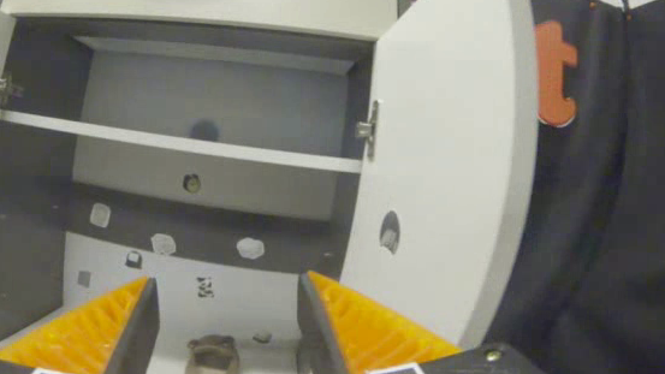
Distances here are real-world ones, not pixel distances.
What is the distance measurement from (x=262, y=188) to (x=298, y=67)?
0.253 metres

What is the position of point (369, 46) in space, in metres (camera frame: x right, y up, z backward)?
(0.050, 0.180, -0.424)

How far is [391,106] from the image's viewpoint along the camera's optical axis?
361 millimetres

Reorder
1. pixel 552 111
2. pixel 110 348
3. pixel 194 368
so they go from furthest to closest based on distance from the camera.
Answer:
pixel 552 111 > pixel 194 368 > pixel 110 348

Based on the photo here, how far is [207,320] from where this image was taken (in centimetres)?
69.0

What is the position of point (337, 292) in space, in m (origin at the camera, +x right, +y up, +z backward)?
(0.004, -0.045, -0.144)

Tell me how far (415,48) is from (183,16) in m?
0.259

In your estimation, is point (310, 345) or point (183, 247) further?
point (183, 247)

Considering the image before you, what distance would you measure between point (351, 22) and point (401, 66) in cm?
10.8

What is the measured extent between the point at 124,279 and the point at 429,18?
712 millimetres

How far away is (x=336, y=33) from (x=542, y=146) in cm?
58.4

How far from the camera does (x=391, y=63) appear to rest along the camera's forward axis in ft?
1.192

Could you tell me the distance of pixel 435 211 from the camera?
0.807ft

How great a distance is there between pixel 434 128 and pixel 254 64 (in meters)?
0.502

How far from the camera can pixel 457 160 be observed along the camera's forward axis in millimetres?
225

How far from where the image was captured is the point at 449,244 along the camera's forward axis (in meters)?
0.221

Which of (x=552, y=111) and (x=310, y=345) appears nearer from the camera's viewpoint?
(x=310, y=345)

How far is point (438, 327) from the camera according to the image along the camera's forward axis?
207 mm

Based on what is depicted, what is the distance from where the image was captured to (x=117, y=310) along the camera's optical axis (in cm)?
11.2

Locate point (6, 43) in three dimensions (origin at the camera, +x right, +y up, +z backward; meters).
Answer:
(-0.412, 0.196, -0.334)

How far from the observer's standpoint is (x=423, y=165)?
0.274 meters

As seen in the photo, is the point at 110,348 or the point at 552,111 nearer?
the point at 110,348

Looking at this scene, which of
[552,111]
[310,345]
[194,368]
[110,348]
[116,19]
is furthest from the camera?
[552,111]
